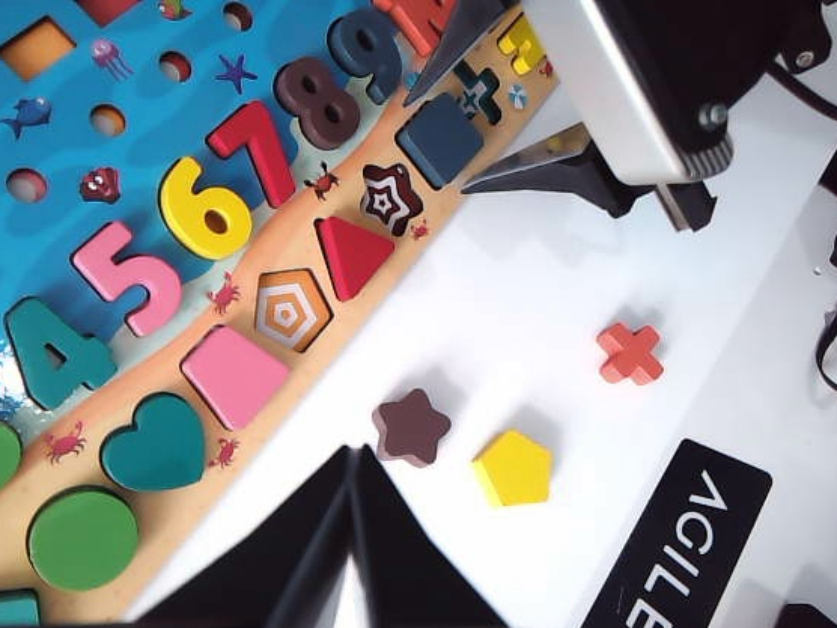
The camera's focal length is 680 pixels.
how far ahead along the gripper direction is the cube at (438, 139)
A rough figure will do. 23 cm in the pointing direction.
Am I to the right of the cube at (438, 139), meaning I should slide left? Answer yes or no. no
